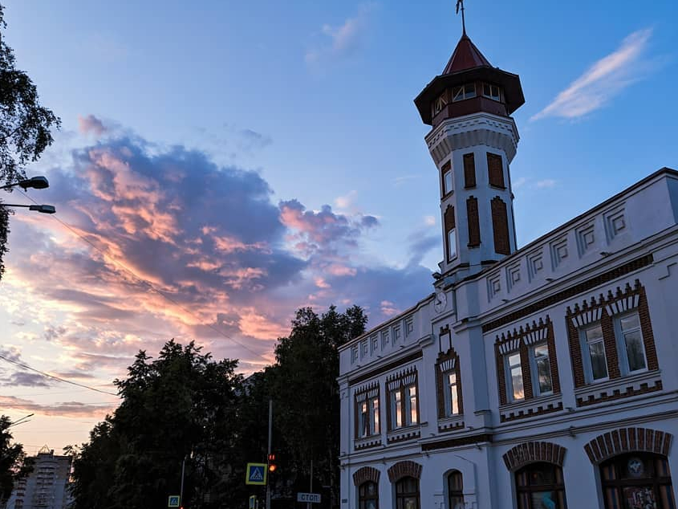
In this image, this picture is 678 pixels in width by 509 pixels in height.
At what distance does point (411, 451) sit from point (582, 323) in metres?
11.4

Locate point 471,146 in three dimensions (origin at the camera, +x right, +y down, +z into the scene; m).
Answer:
(6.72, -5.44, 29.20)

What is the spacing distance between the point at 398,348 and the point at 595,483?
13.2 m

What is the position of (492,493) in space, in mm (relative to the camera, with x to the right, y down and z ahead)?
(5677, 8839, 20940)

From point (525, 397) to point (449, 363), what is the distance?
15.5ft

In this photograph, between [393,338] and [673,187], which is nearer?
[673,187]

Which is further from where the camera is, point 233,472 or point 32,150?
point 233,472

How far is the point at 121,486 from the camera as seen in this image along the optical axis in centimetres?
5034

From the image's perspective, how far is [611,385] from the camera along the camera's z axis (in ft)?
56.5

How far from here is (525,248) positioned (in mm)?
21610

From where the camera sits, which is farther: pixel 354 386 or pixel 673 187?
pixel 354 386

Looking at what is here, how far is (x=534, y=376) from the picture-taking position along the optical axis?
20.7 m

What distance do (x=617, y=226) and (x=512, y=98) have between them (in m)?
15.9

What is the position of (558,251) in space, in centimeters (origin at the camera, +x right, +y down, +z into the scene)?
(776, -9, 2023)

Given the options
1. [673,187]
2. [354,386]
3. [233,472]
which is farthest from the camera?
[233,472]

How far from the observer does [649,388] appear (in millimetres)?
16092

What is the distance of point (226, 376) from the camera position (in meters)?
59.5

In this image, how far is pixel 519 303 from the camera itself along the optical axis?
70.7 ft

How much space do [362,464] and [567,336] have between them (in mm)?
15672

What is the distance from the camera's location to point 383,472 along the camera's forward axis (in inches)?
1126

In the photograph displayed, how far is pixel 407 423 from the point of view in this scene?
1097 inches

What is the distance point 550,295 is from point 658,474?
6.64m

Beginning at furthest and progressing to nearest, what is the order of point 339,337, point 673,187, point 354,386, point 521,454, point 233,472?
point 233,472
point 339,337
point 354,386
point 521,454
point 673,187
